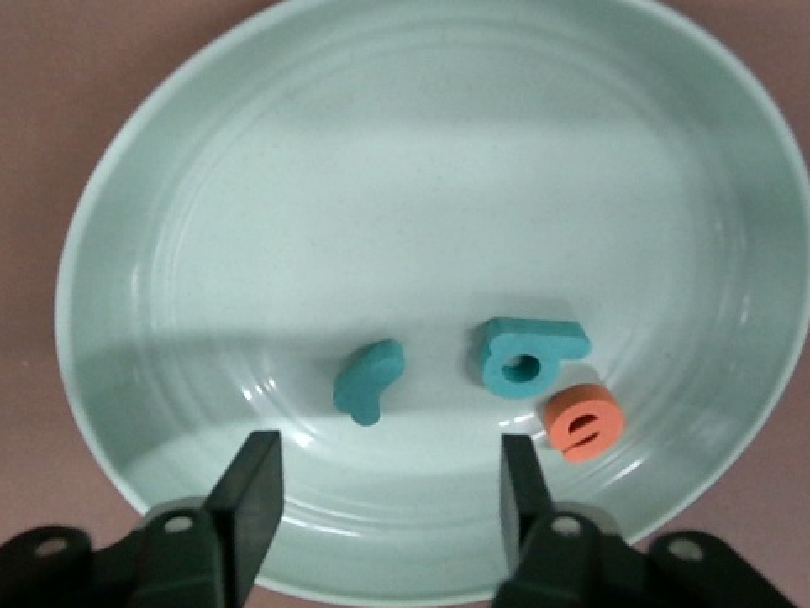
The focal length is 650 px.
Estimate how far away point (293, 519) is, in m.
0.209
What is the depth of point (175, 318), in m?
0.177
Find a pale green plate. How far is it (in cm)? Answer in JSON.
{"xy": [417, 153], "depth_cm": 16.9}
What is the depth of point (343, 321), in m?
0.189
